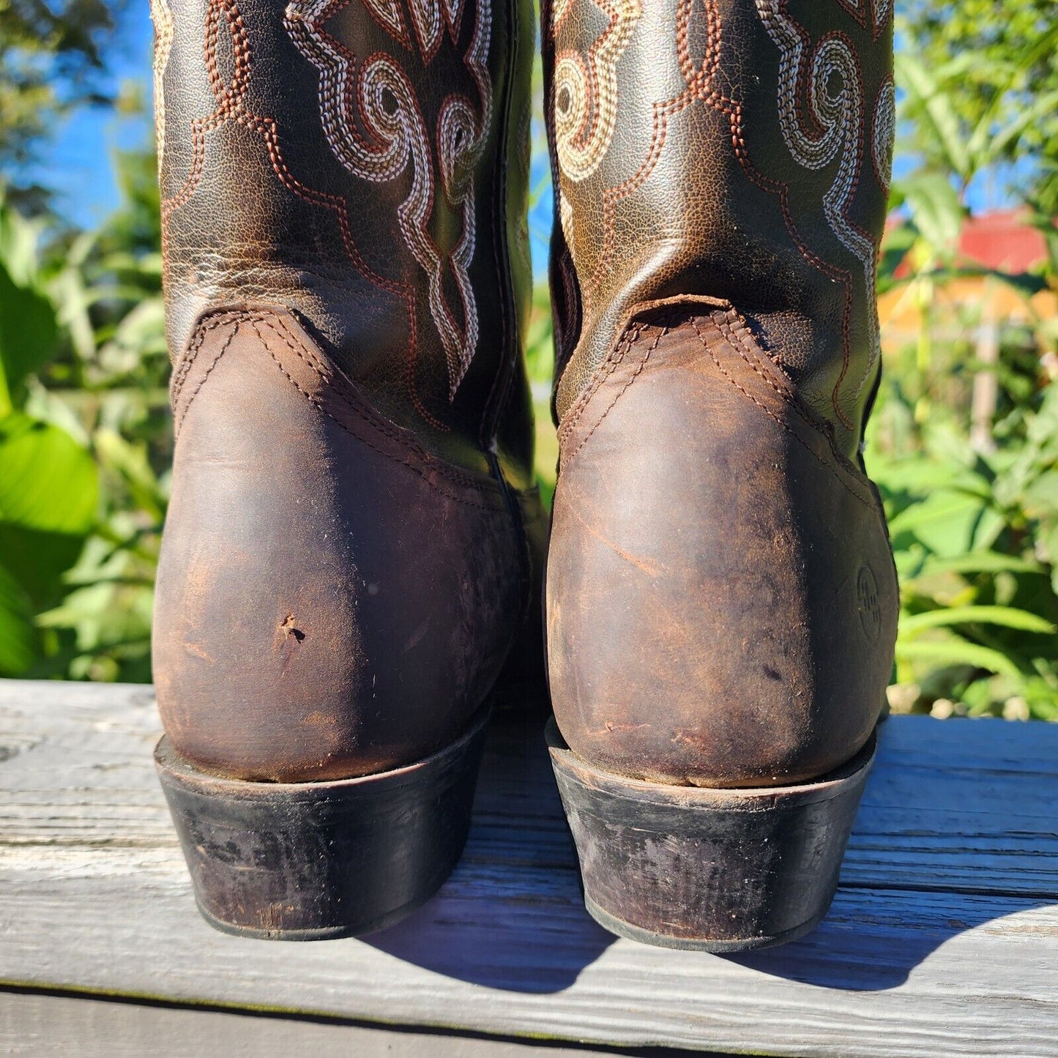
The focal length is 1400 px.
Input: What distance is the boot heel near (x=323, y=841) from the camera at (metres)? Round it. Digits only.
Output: 0.30
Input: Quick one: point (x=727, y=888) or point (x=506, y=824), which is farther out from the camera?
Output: point (x=506, y=824)
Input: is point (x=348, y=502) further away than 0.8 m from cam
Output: No.
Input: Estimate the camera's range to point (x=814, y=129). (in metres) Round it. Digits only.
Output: 0.30
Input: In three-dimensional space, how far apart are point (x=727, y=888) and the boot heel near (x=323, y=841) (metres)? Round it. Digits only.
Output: 0.09
